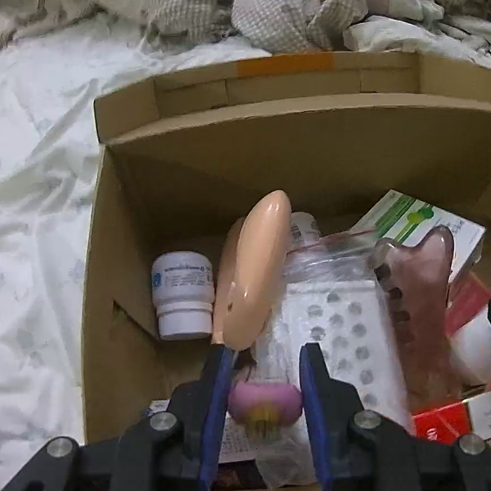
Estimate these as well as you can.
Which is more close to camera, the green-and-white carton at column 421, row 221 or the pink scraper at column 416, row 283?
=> The pink scraper
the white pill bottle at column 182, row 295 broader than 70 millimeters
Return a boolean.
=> False
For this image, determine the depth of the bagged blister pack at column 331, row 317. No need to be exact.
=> 176 millimeters
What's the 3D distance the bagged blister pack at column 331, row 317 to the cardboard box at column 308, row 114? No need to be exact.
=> 109 millimeters
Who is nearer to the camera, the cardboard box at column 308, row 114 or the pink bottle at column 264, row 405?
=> The pink bottle
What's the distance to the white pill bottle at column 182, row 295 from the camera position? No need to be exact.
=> 198 millimeters
